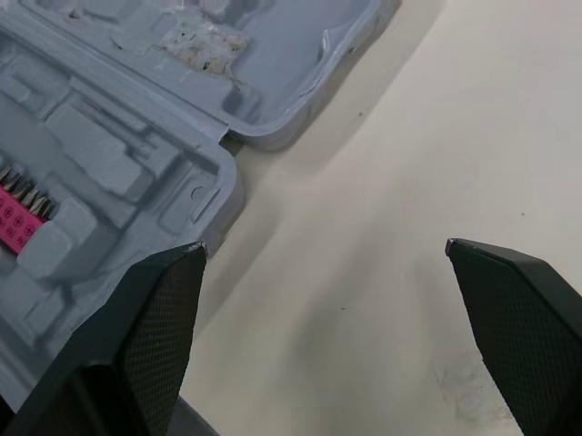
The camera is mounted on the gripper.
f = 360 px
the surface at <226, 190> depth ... 13.4cm
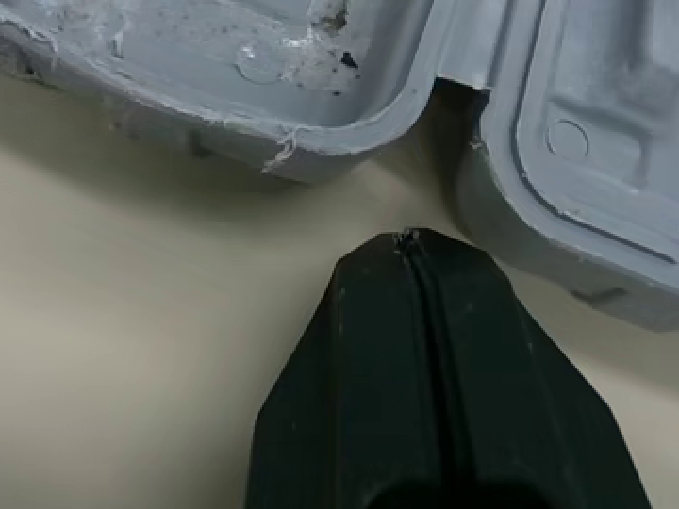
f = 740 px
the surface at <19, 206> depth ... 10.6cm
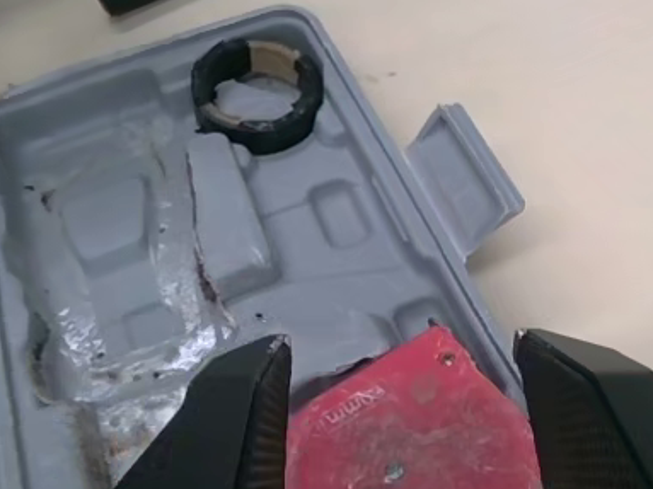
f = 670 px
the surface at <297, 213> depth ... 20.4cm
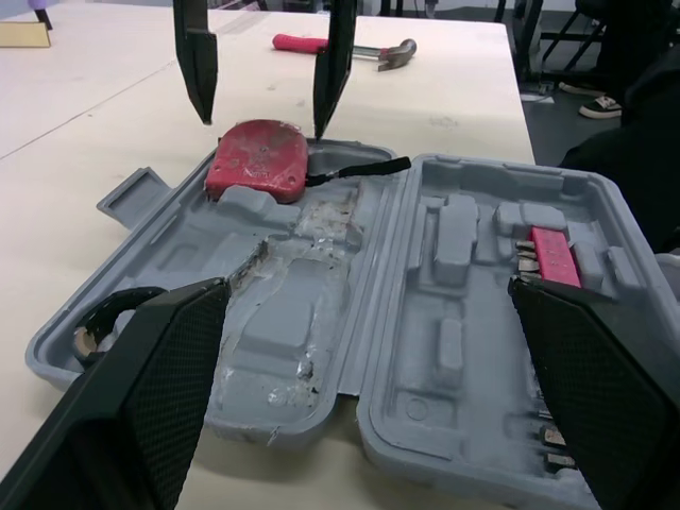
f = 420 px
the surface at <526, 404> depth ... 15.0cm
